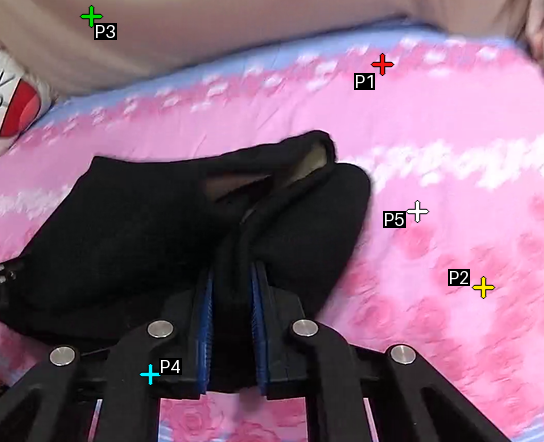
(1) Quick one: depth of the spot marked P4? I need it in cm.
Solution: 6.4
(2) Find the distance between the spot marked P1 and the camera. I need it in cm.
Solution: 45.7
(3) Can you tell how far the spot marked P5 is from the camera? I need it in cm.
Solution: 25.0
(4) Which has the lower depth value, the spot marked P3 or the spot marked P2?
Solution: spot marked P2
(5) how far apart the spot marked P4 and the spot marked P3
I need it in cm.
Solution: 72.0
